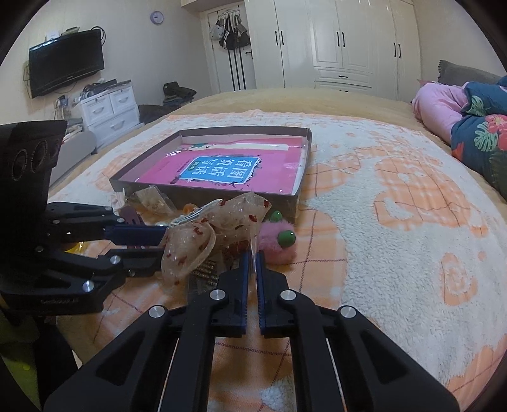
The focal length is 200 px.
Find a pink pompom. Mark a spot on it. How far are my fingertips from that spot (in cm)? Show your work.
Where the fingertips would meet: pixel (253, 262), depth ≈ 12.9 cm
Pink pompom: pixel (275, 255), depth ≈ 15.3 cm
Forward = object depth - fingertip depth = 15.3 - 12.9 = 2.4 cm
Right of the fingertips ≈ 1.8 cm
Down from the fingertips ≈ 0.1 cm
Straight-line distance = √(forward² + right² + down²) = √(2.4² + 1.8² + 0.1²) = 3.0 cm
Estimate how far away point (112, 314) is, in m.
0.121
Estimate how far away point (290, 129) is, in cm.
35.1
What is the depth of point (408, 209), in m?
0.187
